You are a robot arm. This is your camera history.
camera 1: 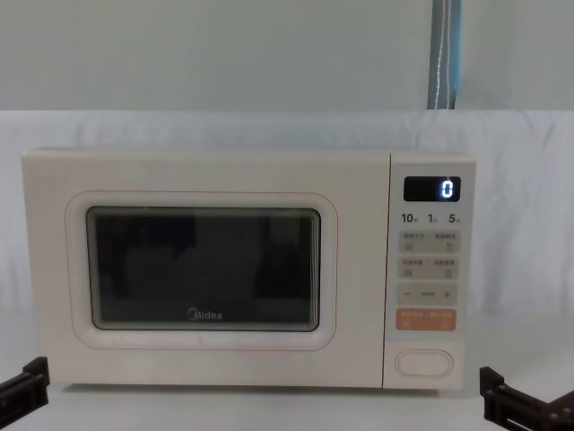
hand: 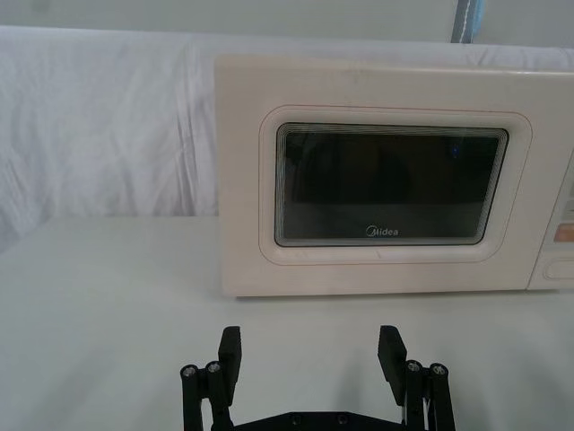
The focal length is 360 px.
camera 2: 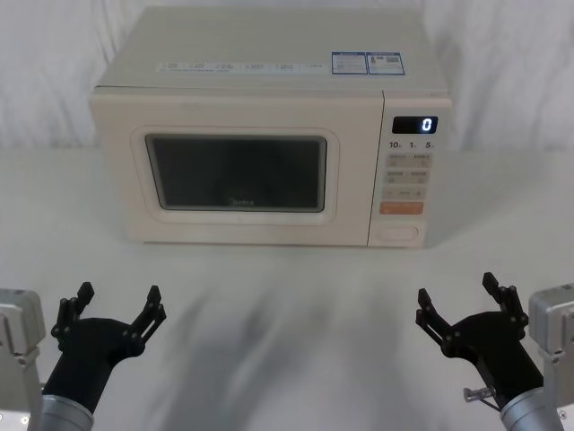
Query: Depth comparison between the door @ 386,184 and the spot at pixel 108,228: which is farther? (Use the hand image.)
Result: spot at pixel 108,228
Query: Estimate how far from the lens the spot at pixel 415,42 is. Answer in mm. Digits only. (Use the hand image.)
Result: 642
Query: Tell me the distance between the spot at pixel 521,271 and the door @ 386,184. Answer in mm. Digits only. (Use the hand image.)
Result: 200
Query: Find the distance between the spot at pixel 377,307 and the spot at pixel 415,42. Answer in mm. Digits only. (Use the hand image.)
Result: 503
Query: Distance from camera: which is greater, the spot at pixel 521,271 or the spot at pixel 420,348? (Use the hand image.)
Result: spot at pixel 521,271
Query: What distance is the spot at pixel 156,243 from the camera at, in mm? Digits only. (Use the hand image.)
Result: 527
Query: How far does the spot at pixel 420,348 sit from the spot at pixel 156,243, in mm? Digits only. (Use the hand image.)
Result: 384
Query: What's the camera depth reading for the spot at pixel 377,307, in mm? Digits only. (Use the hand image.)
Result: 396
